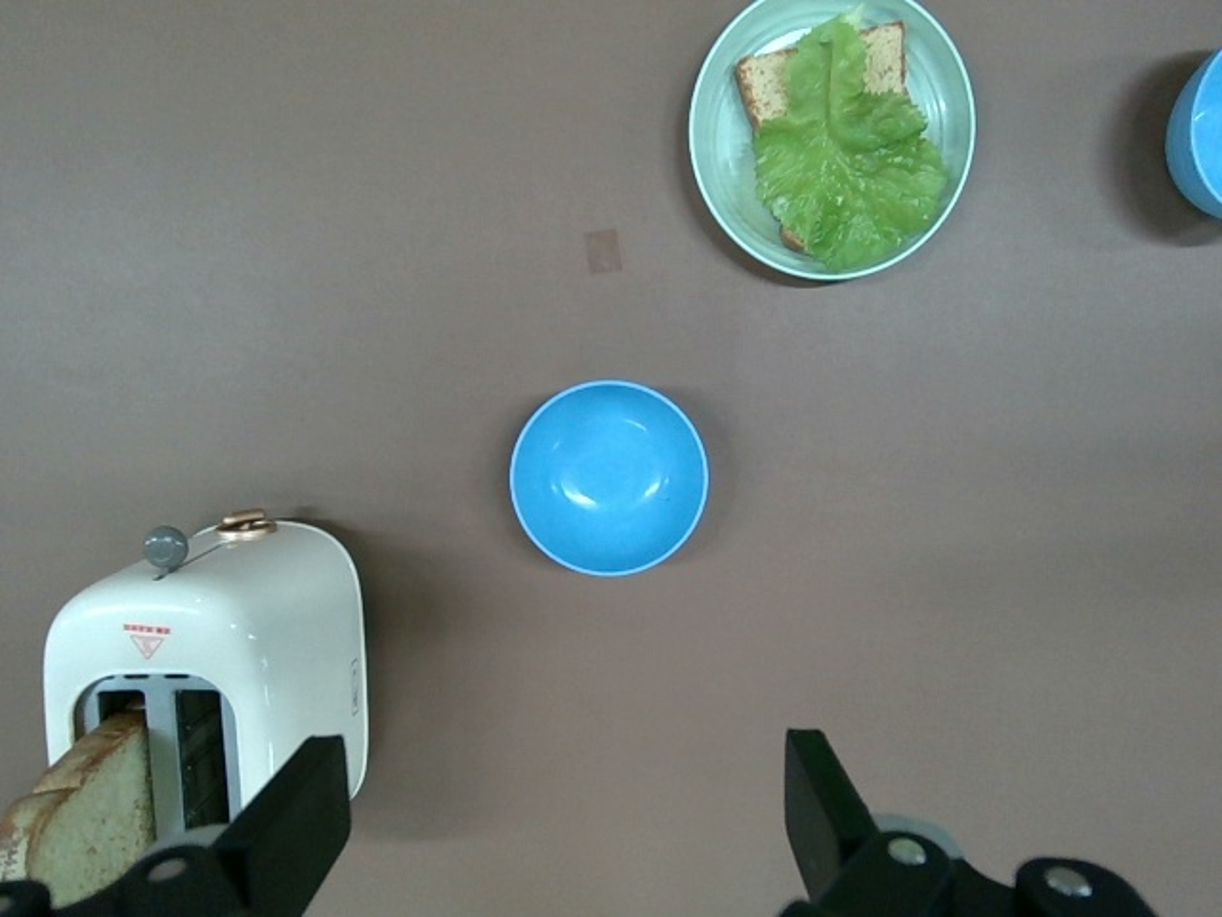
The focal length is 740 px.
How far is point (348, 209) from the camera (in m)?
0.527
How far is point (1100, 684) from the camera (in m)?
0.590
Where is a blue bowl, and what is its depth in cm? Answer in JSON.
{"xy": [608, 478], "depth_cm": 54.7}
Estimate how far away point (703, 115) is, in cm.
51.2
